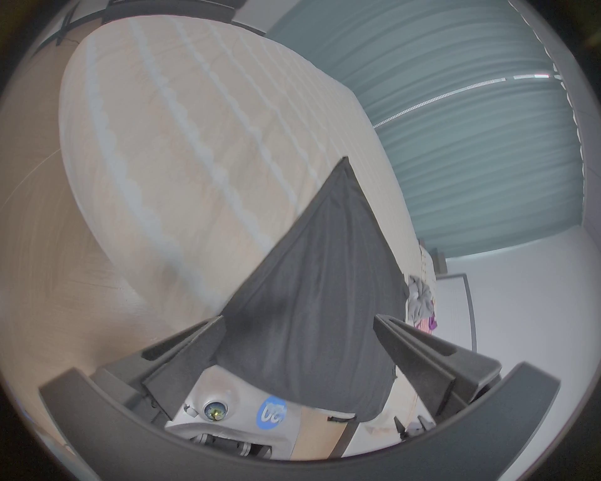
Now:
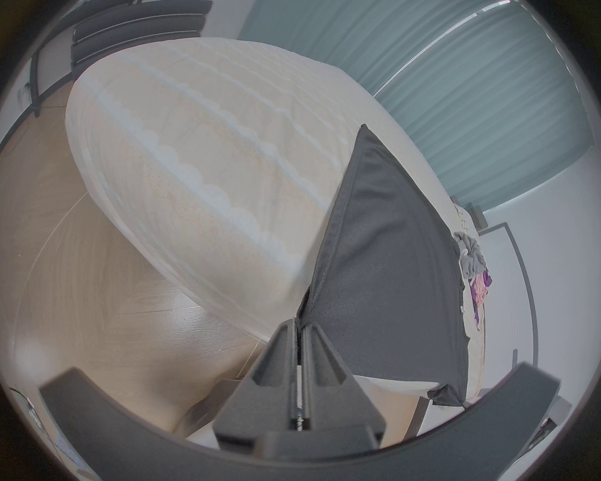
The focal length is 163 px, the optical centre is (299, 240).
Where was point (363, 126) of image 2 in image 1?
[345, 158]
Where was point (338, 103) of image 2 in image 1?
[328, 128]
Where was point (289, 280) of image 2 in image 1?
[202, 310]
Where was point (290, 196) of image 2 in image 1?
[224, 230]
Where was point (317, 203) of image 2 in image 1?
[252, 240]
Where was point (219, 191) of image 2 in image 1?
[154, 215]
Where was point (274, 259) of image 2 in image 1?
[192, 289]
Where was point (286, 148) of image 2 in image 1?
[239, 175]
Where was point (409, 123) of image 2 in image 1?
[399, 161]
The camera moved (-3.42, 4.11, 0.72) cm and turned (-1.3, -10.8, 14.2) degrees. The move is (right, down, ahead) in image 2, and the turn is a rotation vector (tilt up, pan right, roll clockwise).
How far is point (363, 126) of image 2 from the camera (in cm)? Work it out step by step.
In image 1: (345, 158)
Lens distortion: too large to triangulate
Estimated depth ≈ 31.9 cm
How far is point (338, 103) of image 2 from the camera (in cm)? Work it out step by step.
In image 1: (328, 128)
Lens distortion: too large to triangulate
Estimated depth ≈ 33.0 cm
